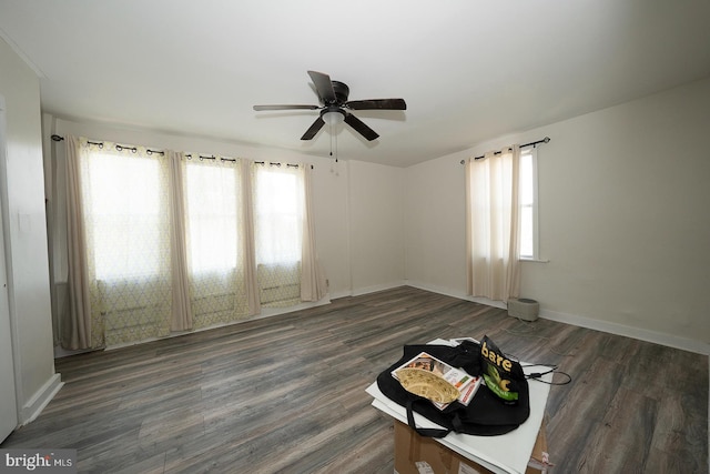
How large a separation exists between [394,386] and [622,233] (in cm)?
340

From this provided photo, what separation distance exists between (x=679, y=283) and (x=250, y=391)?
4243 mm

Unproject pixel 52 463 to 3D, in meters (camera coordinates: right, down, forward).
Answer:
(-1.68, 1.26, 1.35)

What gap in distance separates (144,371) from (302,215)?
259cm

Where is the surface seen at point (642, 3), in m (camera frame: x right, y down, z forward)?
(1.69, -1.37, 1.42)

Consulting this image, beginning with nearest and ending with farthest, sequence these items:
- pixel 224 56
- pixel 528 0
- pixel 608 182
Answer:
pixel 528 0, pixel 224 56, pixel 608 182

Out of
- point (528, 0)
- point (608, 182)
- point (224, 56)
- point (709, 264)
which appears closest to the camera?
point (528, 0)

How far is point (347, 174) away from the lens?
182 inches

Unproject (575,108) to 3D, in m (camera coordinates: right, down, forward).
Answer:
(2.49, -1.46, 2.75)

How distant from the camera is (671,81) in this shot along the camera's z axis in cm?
226

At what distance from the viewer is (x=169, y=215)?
9.96 ft

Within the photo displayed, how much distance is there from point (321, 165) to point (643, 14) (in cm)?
368

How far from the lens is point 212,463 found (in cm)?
138

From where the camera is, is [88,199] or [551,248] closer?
[88,199]

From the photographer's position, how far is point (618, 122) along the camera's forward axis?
107 inches

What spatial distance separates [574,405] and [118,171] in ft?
16.0

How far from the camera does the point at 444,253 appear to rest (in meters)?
4.62

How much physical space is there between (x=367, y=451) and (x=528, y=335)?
244 cm

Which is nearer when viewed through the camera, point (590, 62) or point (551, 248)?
point (590, 62)

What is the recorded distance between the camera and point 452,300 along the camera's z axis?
4.26 metres

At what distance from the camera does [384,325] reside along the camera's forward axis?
3.24m

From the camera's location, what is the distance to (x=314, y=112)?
104 inches
